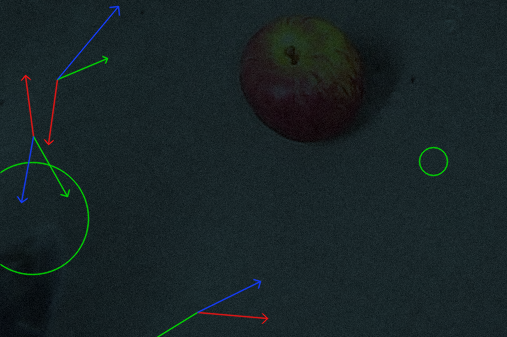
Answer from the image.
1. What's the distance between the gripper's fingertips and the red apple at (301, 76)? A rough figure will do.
11 inches
